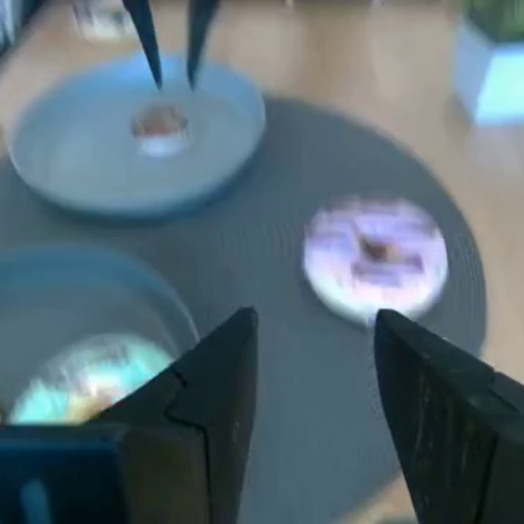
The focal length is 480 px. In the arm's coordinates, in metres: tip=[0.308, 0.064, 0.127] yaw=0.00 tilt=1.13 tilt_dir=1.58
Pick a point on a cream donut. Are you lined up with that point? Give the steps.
Cream donut: at (373, 240)
Where the gripper would land if it went straight down: (308, 517)
Error right in the picture ≈ 0.042 m
Error up in the picture ≈ 0.133 m
Picture right, in the arm's axes = (cos(yaw), sin(yaw)) = (cos(0.00), sin(0.00)) = (1.000, 0.000)
Picture up, in the arm's axes = (-sin(yaw), cos(yaw)) = (0.000, 1.000)
Move = error right * picture right + error up * picture up = 0.042 * (1.000, 0.000) + 0.133 * (0.000, 1.000) = (0.042, 0.133) m
Target = tip + move = (0.308, 0.064) + (0.042, 0.133) = (0.350, 0.197) m
Distance to move = sqrt(0.042^2 + 0.133^2) = 0.139 m
Lined up (within 0.02 m)? 0.139 >= 0.02, so no
